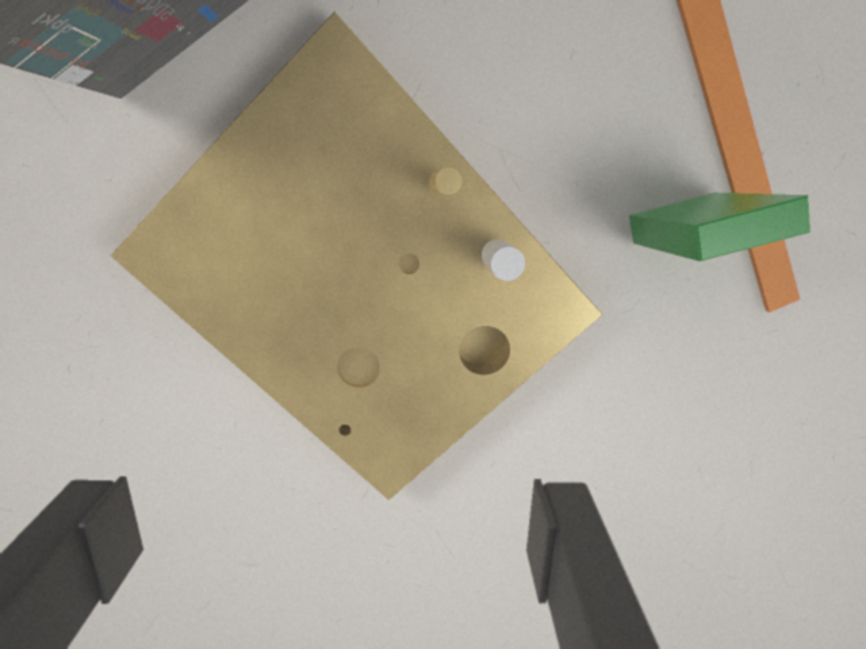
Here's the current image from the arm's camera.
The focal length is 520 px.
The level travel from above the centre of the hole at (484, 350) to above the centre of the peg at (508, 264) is 4.6cm.
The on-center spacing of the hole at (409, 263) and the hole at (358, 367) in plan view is 5.5cm.
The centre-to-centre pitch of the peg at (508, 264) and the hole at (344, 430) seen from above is 11.2cm.
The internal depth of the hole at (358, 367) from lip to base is 0.3cm.
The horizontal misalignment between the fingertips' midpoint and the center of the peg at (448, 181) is 8.5cm.
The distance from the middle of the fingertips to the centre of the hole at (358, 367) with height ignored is 0.9cm.
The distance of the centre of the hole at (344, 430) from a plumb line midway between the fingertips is 4.1cm.
